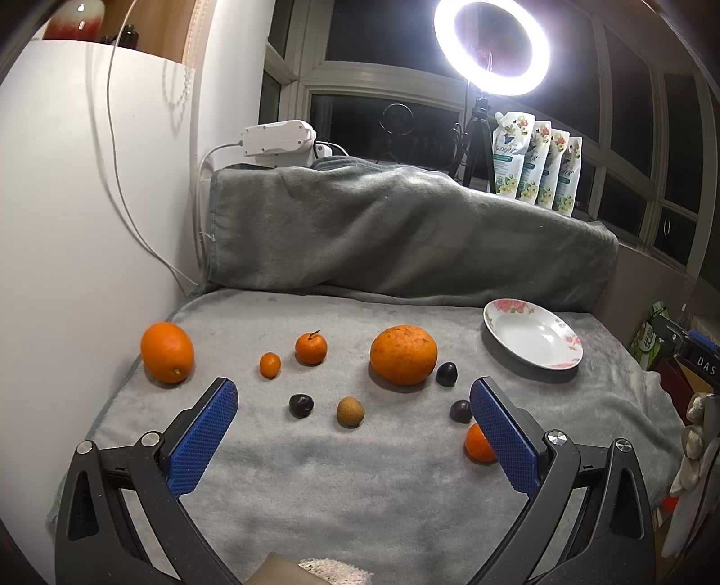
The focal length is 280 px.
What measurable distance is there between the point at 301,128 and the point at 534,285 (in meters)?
0.49

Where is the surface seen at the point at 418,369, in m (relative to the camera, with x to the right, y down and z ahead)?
(0.065, 0.071, 0.269)

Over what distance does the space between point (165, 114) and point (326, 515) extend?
1.599 ft

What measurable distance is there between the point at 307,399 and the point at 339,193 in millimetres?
268

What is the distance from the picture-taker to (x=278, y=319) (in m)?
0.38

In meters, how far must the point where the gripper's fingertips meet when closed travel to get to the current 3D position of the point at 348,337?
0.23

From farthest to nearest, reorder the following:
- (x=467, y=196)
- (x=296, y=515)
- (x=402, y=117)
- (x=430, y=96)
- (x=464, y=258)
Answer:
(x=402, y=117) → (x=430, y=96) → (x=464, y=258) → (x=467, y=196) → (x=296, y=515)

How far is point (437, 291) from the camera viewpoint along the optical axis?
18.08 inches

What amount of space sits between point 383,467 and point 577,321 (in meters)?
0.50

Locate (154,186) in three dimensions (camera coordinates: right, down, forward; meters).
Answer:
(-0.270, -0.151, 0.278)

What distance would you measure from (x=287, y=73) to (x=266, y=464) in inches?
43.28

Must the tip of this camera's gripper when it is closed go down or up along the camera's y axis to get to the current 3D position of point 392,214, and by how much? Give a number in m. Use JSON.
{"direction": "up", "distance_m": 0.158}

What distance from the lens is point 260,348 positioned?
0.33 meters

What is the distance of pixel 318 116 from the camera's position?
981mm

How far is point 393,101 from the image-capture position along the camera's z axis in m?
0.94

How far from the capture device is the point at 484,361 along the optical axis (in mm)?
331

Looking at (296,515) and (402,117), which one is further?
(402,117)

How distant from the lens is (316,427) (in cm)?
23.4

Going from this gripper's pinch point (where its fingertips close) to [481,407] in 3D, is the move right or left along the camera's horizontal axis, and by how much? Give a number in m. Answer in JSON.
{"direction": "right", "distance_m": 0.051}

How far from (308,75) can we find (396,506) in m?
1.26

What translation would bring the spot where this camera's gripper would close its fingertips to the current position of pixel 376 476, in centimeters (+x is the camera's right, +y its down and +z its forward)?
(1.8, 11.0, 6.2)

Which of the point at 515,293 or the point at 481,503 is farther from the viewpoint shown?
the point at 515,293

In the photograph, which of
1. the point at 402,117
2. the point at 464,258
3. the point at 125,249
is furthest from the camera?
the point at 402,117

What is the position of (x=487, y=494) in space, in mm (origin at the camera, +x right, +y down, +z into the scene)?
(112, 165, 171)

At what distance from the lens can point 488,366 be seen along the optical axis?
32.3 centimetres

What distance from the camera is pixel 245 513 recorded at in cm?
14.8
